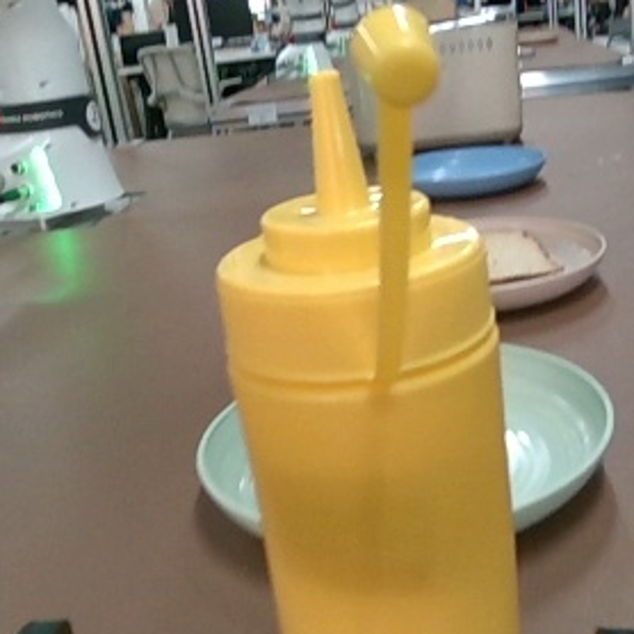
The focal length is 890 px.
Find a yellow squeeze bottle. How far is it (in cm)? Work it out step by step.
Pixel: (384, 527)
Edges: (251, 472), (505, 420)
Span in pixels = √((505 − 251)² + (472 − 420)²) = 259 px
Real span ≈ 5.8 cm
Distance from the camera = focal length × real span ÷ span in pixels = 890 × 5.8 ÷ 259 = 19.9 cm
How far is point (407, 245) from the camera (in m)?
0.165
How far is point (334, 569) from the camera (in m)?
0.194
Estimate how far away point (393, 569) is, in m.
0.193
